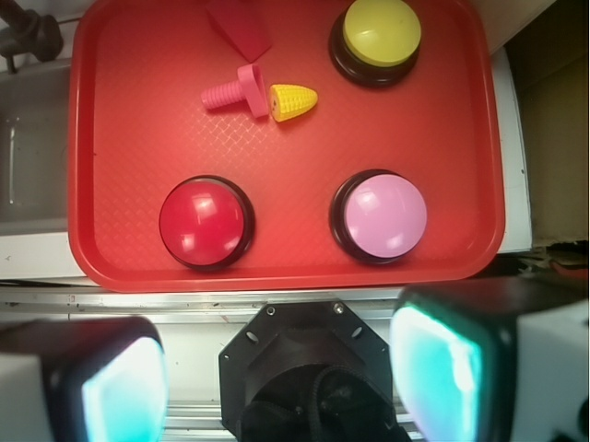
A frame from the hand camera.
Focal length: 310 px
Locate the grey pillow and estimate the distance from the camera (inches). The camera can't see the grey pillow from here.
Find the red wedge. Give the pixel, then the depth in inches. (x=241, y=27), 12 inches
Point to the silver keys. I can't tell, because I don't see any silver keys.
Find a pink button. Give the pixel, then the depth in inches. (x=383, y=215), 10 inches
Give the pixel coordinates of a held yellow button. I can't find the held yellow button in this picture.
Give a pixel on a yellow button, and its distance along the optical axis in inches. (x=380, y=33), 10 inches
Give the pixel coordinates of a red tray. (x=120, y=184)
